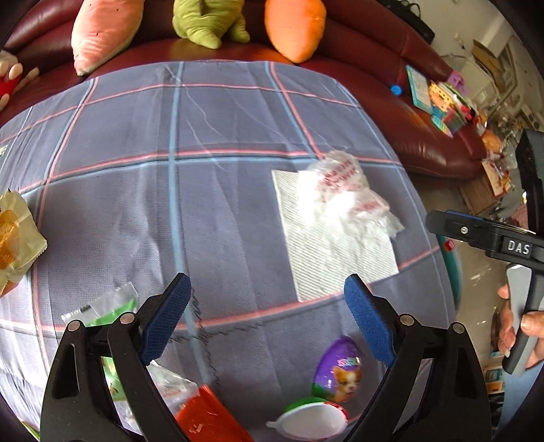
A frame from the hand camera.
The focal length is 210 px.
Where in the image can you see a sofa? [411, 133]
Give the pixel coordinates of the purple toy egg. [338, 369]
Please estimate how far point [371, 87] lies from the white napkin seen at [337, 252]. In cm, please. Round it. ~80 centimeters
